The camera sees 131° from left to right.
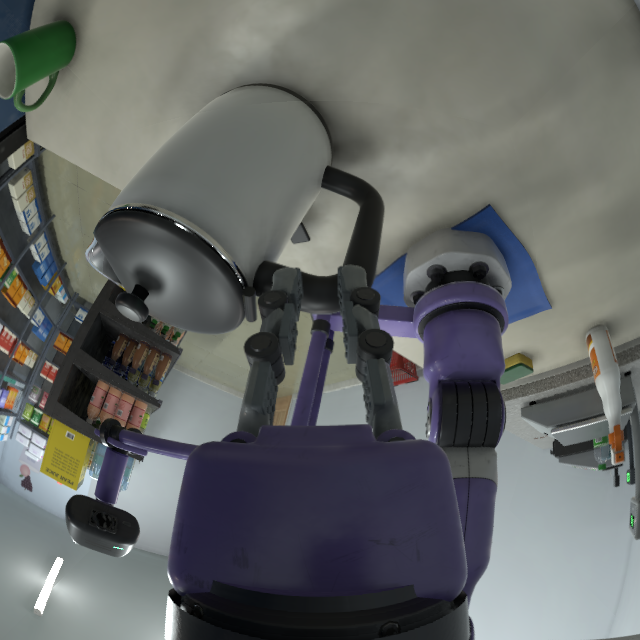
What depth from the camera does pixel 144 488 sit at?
10.642 feet

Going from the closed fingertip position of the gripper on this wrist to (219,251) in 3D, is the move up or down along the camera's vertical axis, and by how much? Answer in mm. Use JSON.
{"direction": "up", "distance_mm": 24}

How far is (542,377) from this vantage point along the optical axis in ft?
1.790

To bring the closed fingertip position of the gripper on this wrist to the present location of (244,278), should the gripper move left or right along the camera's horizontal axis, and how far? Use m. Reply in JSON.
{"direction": "left", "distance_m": 0.042}

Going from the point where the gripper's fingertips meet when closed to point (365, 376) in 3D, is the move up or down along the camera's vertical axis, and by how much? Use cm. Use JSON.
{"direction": "down", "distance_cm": 3.0}

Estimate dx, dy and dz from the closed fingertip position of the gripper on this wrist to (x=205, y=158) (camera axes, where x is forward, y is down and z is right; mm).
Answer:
(3, -83, -66)

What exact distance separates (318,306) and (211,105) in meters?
0.192

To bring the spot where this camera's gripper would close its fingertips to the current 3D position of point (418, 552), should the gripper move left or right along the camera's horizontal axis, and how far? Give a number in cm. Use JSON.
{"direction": "right", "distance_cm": 1.8}

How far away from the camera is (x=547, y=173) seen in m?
0.200

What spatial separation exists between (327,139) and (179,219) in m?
0.183

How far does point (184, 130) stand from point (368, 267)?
0.164m

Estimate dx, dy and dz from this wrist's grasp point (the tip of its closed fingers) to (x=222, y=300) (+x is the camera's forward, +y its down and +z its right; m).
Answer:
(0.021, -0.001, -0.055)

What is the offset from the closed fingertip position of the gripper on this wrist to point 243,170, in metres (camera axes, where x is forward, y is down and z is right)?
(0.015, -0.078, -0.045)

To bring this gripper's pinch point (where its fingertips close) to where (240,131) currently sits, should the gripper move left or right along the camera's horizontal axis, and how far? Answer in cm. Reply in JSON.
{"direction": "left", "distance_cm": 5.3}

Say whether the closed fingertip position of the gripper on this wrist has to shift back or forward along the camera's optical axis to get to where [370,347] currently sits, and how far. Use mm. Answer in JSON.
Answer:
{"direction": "back", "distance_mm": 37}

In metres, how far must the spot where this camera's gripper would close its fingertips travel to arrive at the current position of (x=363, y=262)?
0.061

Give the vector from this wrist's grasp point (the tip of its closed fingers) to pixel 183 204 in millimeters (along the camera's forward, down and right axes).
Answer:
(-10, -47, -68)

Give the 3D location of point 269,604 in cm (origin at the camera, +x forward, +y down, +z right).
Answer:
(2.7, 4.5, -0.8)

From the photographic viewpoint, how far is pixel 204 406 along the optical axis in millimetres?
4393

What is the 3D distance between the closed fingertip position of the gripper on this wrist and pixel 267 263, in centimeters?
5.3
